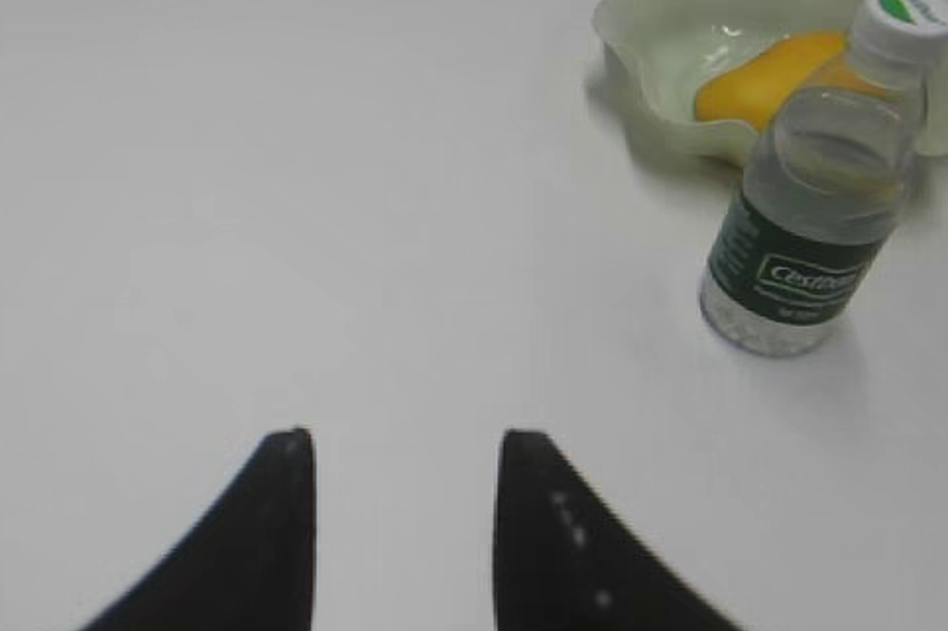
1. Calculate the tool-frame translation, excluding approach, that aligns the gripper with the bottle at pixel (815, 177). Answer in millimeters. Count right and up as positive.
[164, -40]
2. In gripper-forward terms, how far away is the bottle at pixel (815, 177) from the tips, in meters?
0.261
